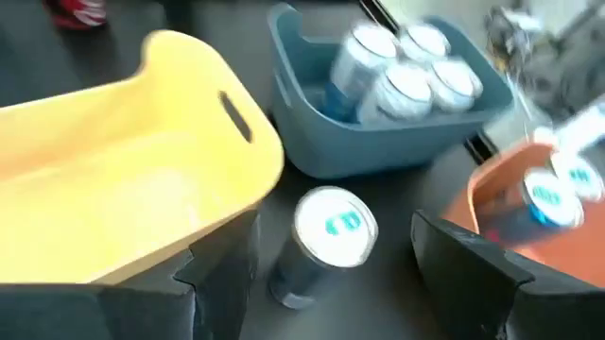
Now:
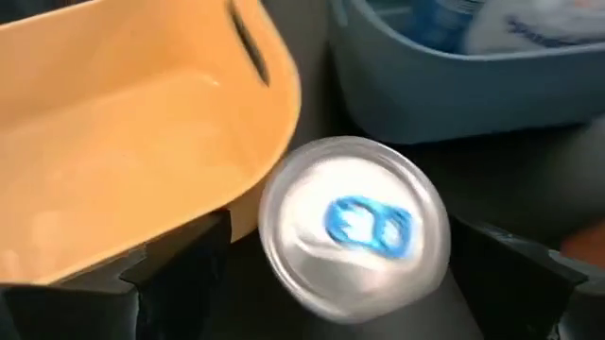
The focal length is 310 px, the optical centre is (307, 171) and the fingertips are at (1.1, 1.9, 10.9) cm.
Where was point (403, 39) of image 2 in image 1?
[327, 118]
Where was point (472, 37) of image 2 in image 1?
[361, 114]
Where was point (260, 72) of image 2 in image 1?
[244, 134]
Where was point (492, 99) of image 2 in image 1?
[375, 150]
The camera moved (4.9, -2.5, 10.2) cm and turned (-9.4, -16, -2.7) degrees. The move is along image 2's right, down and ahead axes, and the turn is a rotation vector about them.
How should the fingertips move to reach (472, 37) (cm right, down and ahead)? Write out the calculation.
Same point in image 1: (361, 114)
Lens distortion: small
With the camera's turn undone = (361, 114) rotated by (9.4, 16, 2.7) degrees = (467, 56)
Disparity in y = 56 − 37 = 19 px
Pixels from centre = 56 − 171 = -115 px
Depth = (focal length × move down − pixels from centre × move ahead) / disparity = (310 × (-2.5) − (-115) × 10.2) / 19 = (-775 − (-1173)) / 19 = 398 / 19 = 20.9 cm
Right of the camera ≈ 11.3 cm
Down from the camera ≈ -9.1 cm
From the fingertips = (right, down, depth) − fingertips = (11.3, -9.1, 20.9) − (1.1, 1.9, 10.9) = (10.2, -11.0, 10.0) cm
Would closing now pinch that exact spot? no
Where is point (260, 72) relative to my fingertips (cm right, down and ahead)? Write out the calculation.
Same point in image 1: (244, 134)
Lens distortion: small
With the camera's turn undone = (244, 134) rotated by (9.4, 16, 2.7) degrees = (334, 81)
Disparity in x = 334 − 260 = 74 px
Pixels from centre = 334 − 307 = 27 px
Depth = (focal length × move right − pixels from centre × move ahead) / disparity = (310 × 4.9 − 27 × 10.2) / 74 = (1519 − 275.4) / 74 = 1243.6 / 74 = 16.8 cm
Right of the camera = (x − centre x) × depth / focal length = (260 − 307) × 16.8 / 310 = -2.5 cm
Down from the camera = (y − centre y) × depth / focal length = (72 − 171) × 16.8 / 310 = -5.4 cm
From the fingertips = (right, down, depth) − fingertips = (-2.5, -5.4, 16.8) − (1.1, 1.9, 10.9) = (-3.6, -7.3, 5.9) cm
Would closing now pinch that exact spot? no
